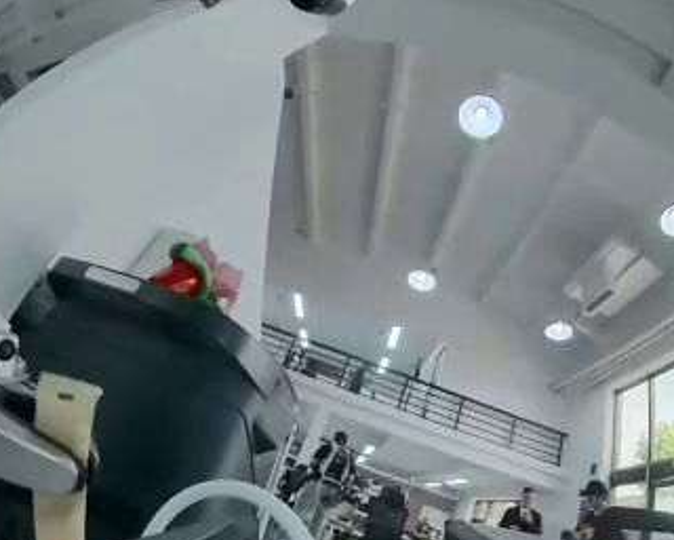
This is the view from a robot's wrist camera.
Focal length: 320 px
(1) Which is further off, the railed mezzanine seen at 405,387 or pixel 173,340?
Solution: railed mezzanine seen at 405,387
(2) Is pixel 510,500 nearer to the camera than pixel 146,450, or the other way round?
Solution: pixel 146,450
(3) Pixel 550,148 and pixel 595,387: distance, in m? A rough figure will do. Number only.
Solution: 4.9
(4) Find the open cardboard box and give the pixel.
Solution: Not in this picture
